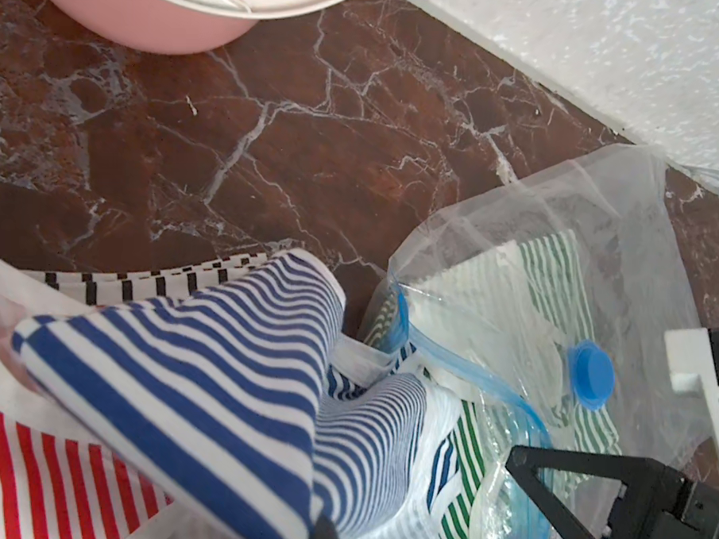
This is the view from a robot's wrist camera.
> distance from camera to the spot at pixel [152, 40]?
It's 0.28 meters away.
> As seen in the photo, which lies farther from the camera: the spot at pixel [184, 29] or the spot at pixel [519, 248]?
The spot at pixel [519, 248] is more distant.
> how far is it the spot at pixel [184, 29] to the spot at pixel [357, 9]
They're about 0.18 meters apart.
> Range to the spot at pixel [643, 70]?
0.56 meters from the camera.
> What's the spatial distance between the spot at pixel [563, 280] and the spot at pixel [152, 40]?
Straight line: 0.38 meters.
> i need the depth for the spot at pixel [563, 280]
About 0.49 meters from the camera.
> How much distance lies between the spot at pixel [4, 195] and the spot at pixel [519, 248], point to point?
Roughly 0.37 meters.
